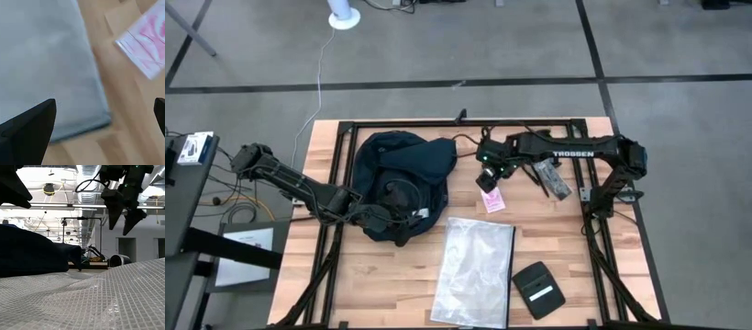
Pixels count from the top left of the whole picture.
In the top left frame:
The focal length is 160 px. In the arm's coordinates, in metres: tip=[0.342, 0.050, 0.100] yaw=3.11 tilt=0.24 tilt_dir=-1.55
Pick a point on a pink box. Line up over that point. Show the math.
Pink box: pixel (160, 35)
Spot straight below the gripper: (101, 85)
Gap right in the picture ~ 0.070 m
Gap up in the picture ~ 0.062 m
Picture right, in the arm's axes = (cos(yaw), sin(yaw)) = (cos(3.11), sin(3.11)) = (-1.000, 0.032)
Picture up, in the arm's axes = (-sin(yaw), cos(yaw)) = (-0.032, -1.000)
Move = gap right * picture right + gap up * picture up = 0.070 * (-1.000, 0.032) + 0.062 * (-0.032, -1.000) = (-0.072, -0.060) m
Target = tip + move = (0.342, 0.050) + (-0.072, -0.060) = (0.270, -0.010) m
Distance to move = sqrt((-0.072)**2 + (-0.060)**2) = 0.094 m
Already lined up (within 0.02 m)? 0.094 >= 0.02, so no
